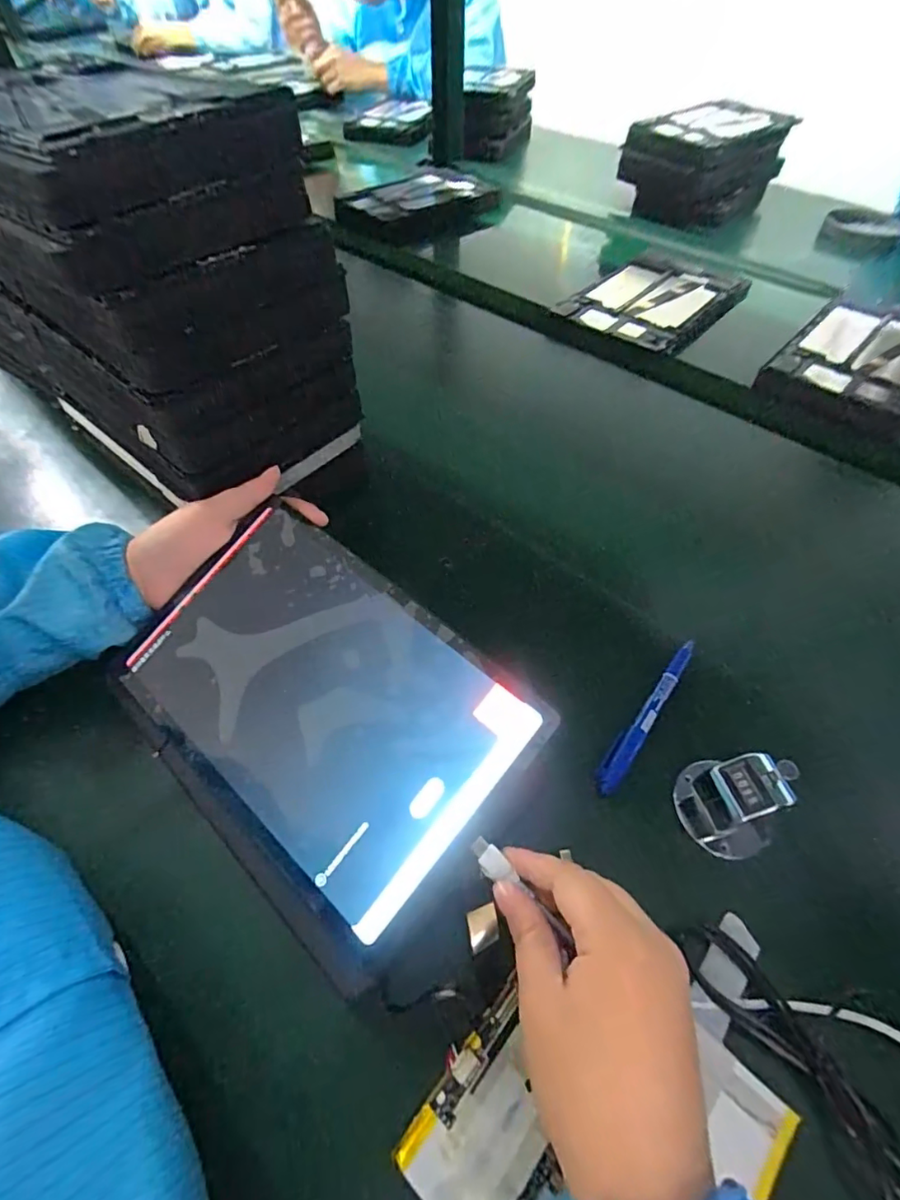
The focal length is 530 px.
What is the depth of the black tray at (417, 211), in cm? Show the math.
Edges: (341, 227), (493, 186)
Real size ≈ 26.1 cm
Size in the image = √((493 − 341)² + (227 − 186)²) = 157 px
Distance from the camera = focal length × real size ÷ size in the image = 530 × 26.1 ÷ 157 = 88.1 cm
